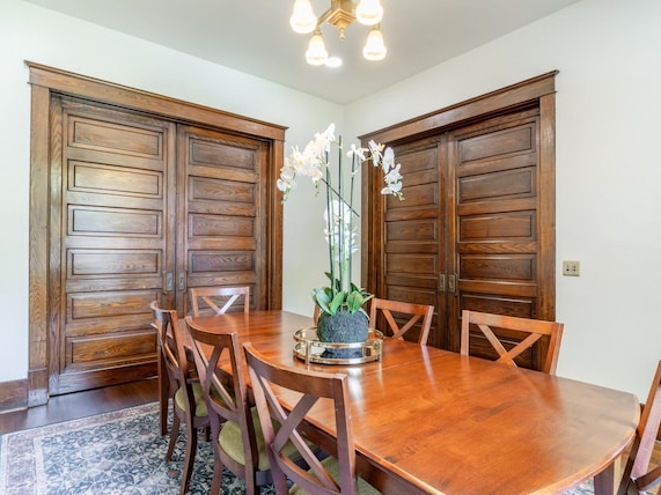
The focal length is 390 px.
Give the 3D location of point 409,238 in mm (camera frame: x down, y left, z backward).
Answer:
(-88, -800, -3950)

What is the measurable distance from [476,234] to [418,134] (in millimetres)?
1138

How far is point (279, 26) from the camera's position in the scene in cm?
299

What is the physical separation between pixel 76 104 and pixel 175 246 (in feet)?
4.40

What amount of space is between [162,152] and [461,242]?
9.09ft

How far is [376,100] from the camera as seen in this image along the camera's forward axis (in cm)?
421

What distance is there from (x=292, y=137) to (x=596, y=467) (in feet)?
12.7

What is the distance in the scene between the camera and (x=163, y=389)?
89.9 inches

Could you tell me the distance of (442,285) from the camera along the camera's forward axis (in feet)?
11.8

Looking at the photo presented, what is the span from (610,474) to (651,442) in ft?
0.47

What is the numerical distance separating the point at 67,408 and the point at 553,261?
360 cm

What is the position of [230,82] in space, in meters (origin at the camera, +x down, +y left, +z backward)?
(-1.58, 0.95, -3.76)

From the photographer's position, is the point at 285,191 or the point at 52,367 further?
the point at 52,367

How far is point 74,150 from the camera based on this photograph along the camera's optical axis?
3073 millimetres

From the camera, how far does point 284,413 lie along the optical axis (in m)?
1.11

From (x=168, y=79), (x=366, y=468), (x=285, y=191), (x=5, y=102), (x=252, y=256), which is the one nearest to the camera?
(x=366, y=468)

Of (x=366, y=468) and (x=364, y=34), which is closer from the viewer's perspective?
(x=366, y=468)

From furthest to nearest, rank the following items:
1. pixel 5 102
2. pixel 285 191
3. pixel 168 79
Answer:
pixel 168 79 → pixel 5 102 → pixel 285 191

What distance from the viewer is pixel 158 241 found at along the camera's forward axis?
3.45 m

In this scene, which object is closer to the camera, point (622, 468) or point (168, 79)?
point (622, 468)

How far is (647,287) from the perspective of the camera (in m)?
2.33

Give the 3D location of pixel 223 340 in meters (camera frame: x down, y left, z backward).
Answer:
(0.32, 0.36, -1.33)

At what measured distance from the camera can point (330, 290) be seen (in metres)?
1.71
